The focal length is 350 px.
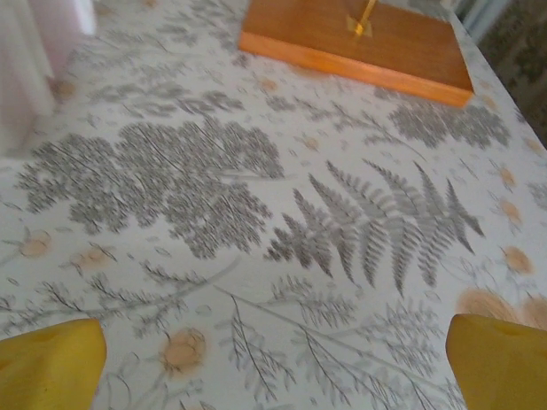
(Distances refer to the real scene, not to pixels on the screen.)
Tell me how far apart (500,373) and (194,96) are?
0.241 metres

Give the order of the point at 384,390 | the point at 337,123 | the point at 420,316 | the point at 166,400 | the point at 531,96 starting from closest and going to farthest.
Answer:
the point at 166,400
the point at 384,390
the point at 420,316
the point at 337,123
the point at 531,96

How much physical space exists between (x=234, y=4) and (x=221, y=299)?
0.951 feet

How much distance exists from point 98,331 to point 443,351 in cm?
17.7

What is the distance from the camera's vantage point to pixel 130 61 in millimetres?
262

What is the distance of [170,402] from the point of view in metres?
0.151

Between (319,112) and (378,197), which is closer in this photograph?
(378,197)

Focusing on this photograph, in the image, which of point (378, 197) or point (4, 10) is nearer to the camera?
point (4, 10)

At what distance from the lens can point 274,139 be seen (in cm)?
24.8

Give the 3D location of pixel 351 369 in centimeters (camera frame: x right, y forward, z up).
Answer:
(3.9, 17.4, -8.3)

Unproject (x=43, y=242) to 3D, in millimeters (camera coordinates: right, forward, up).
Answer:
(-118, 176, -19)

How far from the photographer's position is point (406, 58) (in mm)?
314

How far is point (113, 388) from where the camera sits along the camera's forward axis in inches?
5.87

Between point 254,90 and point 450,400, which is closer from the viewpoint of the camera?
point 450,400

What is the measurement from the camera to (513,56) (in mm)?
415

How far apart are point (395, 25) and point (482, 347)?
349mm

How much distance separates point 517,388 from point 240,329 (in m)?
0.126

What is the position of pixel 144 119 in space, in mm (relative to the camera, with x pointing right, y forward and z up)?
(-88, 233, 58)

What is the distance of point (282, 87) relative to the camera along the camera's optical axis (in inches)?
11.08

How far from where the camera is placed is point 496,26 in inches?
17.30

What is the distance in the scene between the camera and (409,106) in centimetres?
30.4

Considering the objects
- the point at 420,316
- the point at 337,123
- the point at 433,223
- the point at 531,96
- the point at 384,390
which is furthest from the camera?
the point at 531,96

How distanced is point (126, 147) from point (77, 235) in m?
0.065
